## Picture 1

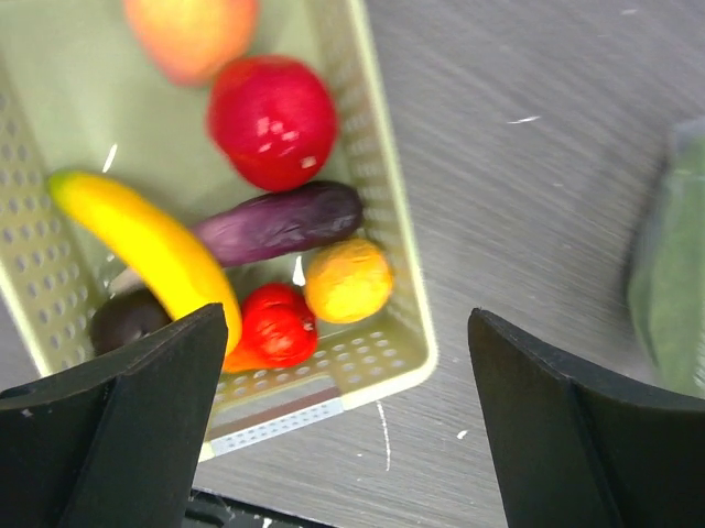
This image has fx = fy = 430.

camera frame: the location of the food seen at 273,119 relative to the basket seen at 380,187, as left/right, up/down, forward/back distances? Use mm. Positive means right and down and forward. [-58, -30, -33]
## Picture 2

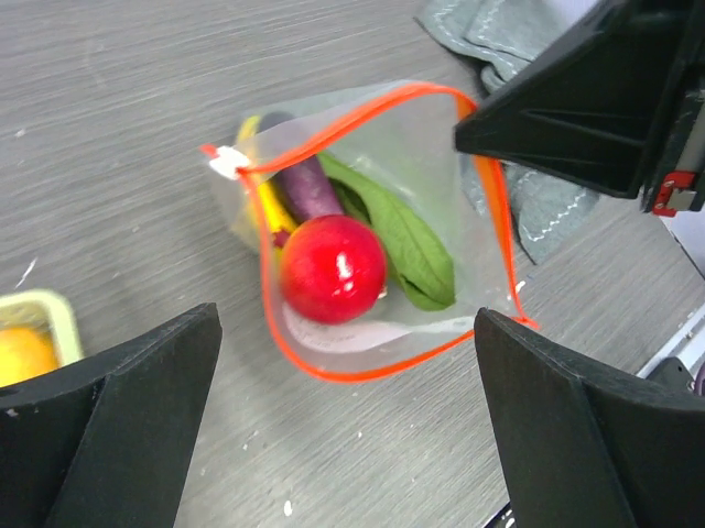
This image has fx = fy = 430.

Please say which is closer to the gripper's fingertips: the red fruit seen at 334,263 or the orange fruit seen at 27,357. red fruit
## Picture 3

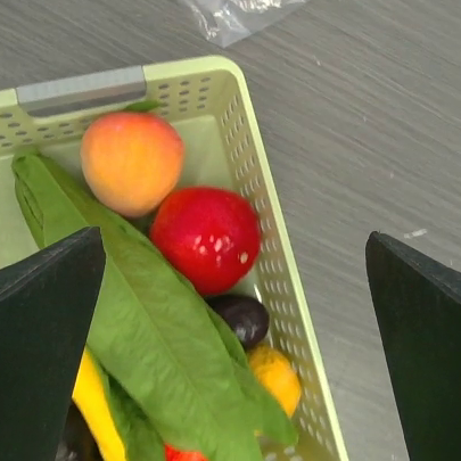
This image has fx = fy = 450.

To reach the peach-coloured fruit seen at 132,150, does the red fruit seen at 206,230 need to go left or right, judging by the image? left
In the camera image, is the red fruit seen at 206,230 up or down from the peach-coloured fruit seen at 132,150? down
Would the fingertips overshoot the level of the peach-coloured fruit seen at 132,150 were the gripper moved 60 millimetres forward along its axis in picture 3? no
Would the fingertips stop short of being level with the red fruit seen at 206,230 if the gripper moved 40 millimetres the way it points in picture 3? yes
